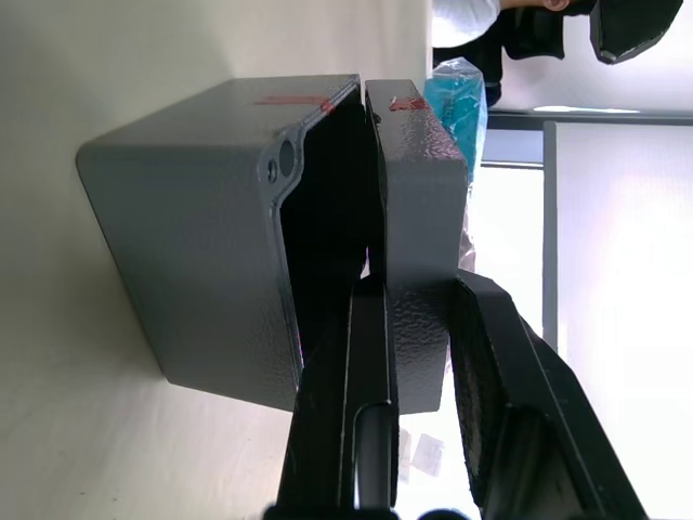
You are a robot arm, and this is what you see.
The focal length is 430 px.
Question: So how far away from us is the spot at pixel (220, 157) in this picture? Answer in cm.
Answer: Approximately 7.3 cm

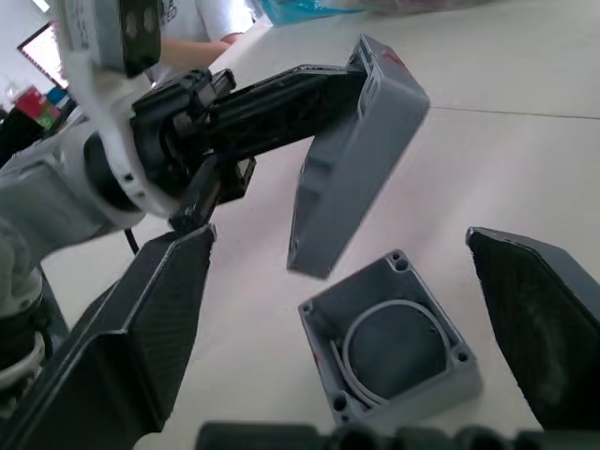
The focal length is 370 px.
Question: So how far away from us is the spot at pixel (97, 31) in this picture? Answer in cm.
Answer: Approximately 13.0 cm

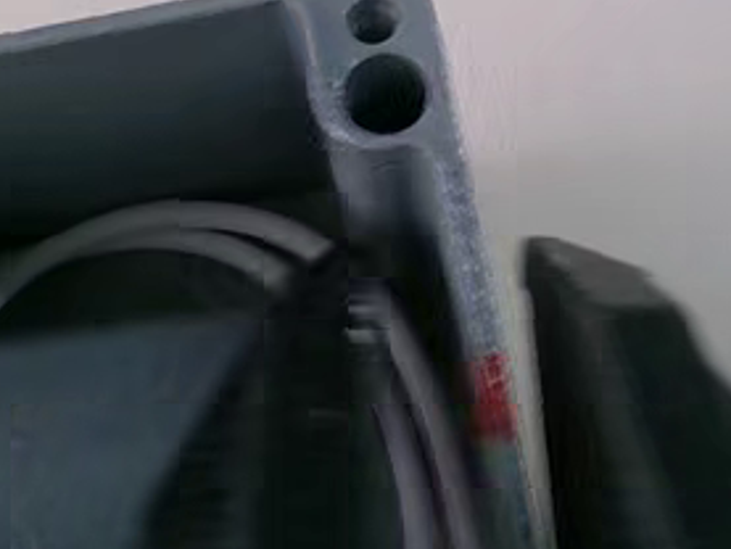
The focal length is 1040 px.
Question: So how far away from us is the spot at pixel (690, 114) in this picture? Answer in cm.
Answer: Approximately 12.8 cm

